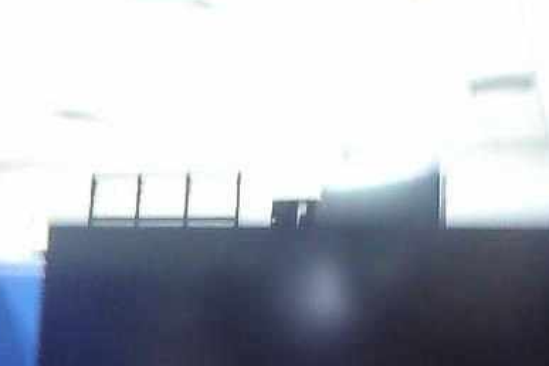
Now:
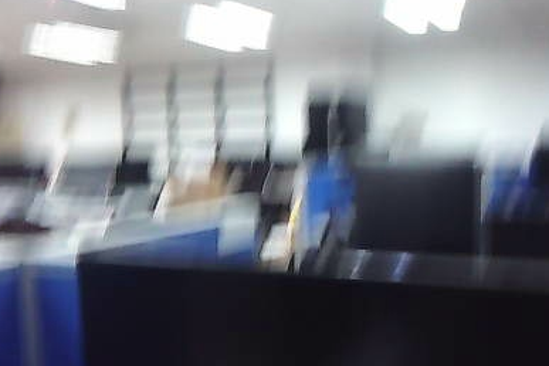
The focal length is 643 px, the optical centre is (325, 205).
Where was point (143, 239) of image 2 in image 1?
hidden
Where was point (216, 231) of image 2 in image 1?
hidden
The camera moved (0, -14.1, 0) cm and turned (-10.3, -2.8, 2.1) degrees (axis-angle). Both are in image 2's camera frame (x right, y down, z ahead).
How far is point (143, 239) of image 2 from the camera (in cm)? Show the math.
Same point in image 1: hidden, so can't triangulate
Depth by eye ≈ 102.1 cm
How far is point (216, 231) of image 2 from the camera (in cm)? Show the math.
Same point in image 1: hidden, so can't triangulate
Depth by eye ≈ 124.2 cm
